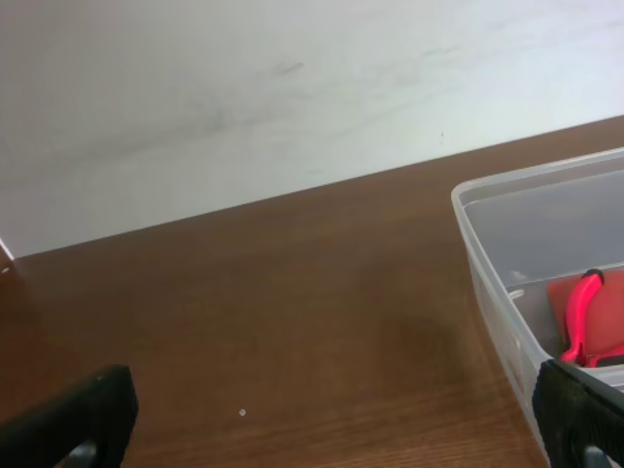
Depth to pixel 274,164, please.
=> ~62.4 centimeters
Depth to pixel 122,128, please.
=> ~60.5 centimeters
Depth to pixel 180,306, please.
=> ~45.9 centimeters
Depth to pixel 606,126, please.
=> ~55.3 centimeters
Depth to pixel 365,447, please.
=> ~26.2 centimeters
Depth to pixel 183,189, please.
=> ~64.7 centimeters
